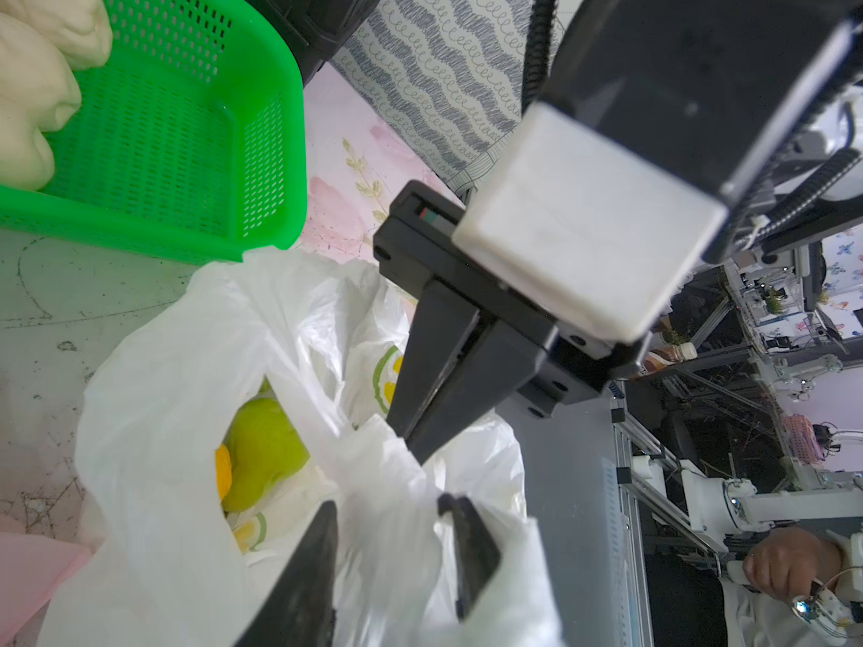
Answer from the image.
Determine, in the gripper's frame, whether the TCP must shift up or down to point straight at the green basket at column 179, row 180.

up

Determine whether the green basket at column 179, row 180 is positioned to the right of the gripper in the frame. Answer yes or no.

no

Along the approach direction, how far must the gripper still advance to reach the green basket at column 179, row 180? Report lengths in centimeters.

31.3 centimeters

